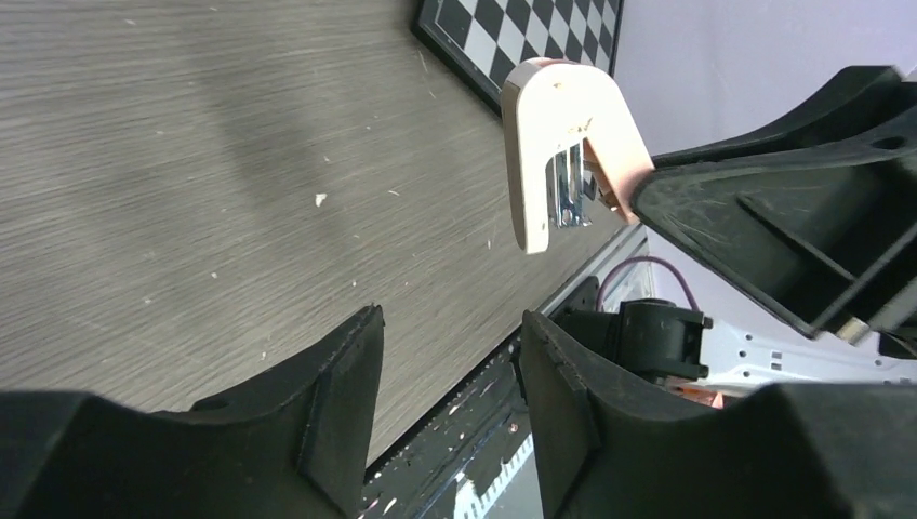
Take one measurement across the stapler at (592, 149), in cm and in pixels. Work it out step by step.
True size ≈ 4.5 cm
Endpoints: (507, 158), (644, 145)
Apparent size = √((644 - 507)² + (158 - 145)²) = 138 px
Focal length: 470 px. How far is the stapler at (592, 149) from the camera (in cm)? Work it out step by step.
Distance from the camera = focal length · true size / apparent size = 470 · 4.5 / 138 = 15.3 cm
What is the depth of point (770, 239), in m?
0.162
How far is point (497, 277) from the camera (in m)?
0.457
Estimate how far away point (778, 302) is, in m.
0.172
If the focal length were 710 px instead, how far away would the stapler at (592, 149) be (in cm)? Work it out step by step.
Distance from the camera = focal length · true size / apparent size = 710 · 4.5 / 138 = 23.2 cm
